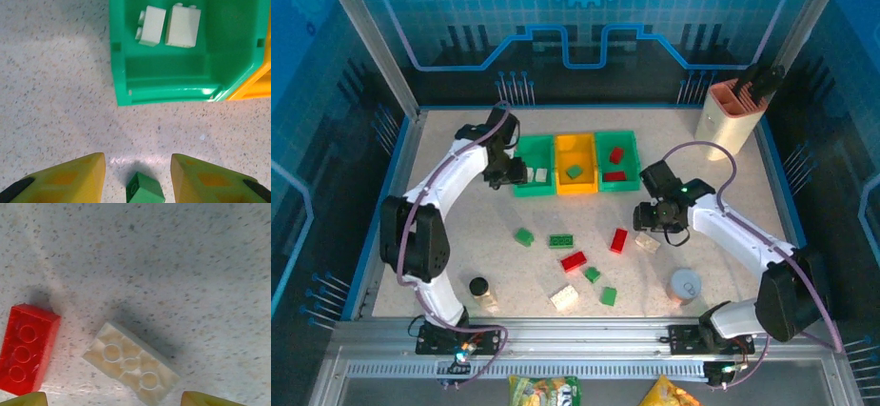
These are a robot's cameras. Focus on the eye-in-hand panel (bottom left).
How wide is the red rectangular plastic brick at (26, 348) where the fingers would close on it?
35 millimeters.
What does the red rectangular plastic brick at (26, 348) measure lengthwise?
67 millimeters.
